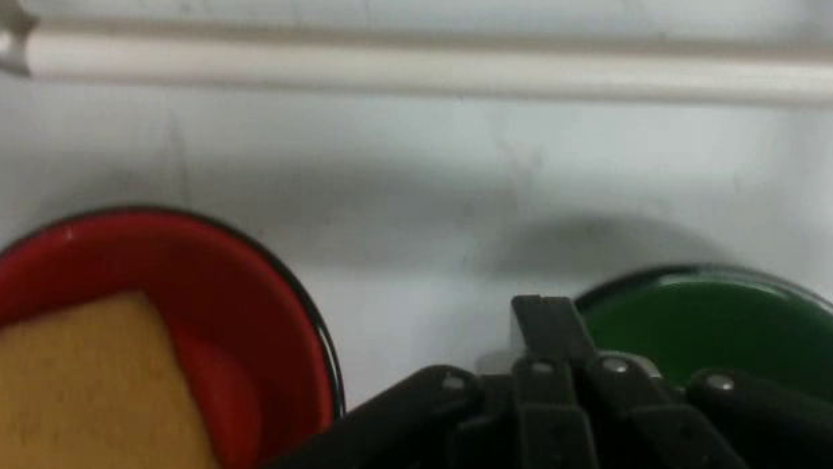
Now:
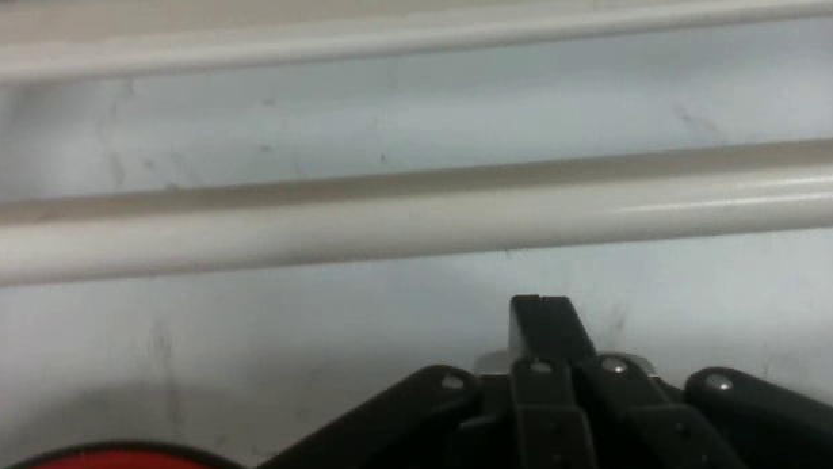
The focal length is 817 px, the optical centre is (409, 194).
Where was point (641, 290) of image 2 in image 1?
[560, 138]
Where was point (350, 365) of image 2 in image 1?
[325, 171]
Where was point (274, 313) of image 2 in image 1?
[267, 124]
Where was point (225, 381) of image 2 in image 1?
[226, 173]
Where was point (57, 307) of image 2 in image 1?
[90, 98]
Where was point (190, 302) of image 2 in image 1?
[199, 108]
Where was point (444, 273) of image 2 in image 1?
[408, 107]
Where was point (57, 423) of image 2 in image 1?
[91, 190]
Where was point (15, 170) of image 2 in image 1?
out of view
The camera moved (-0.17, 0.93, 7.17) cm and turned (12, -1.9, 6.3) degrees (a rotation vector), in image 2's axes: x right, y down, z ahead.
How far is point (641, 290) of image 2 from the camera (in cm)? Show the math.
Same point in image 1: (560, 138)
Lens distortion: small
Without the rotation = (560, 138) rotated by (-12, 1.9, -6.3) degrees = (591, 292)
Disparity in x = 591 - 641 = -50 px
Pixels from centre = 591 - 409 = 182 px
Depth = (focal length * move right - pixels from centre * move ahead) / disparity = (817 * (-0.17) - 182 * 7.17) / (-50) = (-138.89 - 1304.94) / (-50) = -1443.83 / (-50) = 28.9 cm
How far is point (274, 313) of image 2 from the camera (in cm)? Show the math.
Same point in image 1: (267, 124)
Lens distortion: small
Without the rotation = (267, 124) rotated by (-12, 1.9, -6.3) degrees = (297, 310)
Disparity in x = 297 - 274 = 23 px
Pixels from centre = 297 - 409 = -112 px
Depth = (focal length * move right - pixels from centre * move ahead) / disparity = (817 * (-0.17) - (-112) * 7.17) / 23 = (-138.89 - (-803.04)) / 23 = 664.15 / 23 = 28.9 cm
